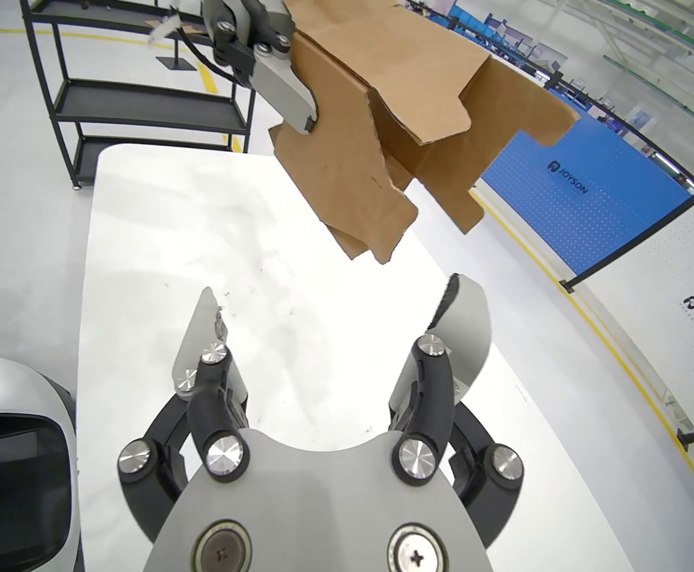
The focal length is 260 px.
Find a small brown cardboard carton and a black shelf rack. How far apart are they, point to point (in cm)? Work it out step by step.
Small brown cardboard carton: at (410, 100), depth ≈ 12.1 cm
Black shelf rack: at (80, 102), depth ≈ 89.7 cm
Gap in the image plane ≈ 110.2 cm
Depth gap = 89.7 - 12.1 = 77.6 cm
Straight-line distance = √(gap in the image plane² + depth gap²) = √(110.2² + 77.6²) = 134.8 cm
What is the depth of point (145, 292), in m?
0.322
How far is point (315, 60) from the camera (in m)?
0.136
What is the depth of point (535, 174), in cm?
233.3
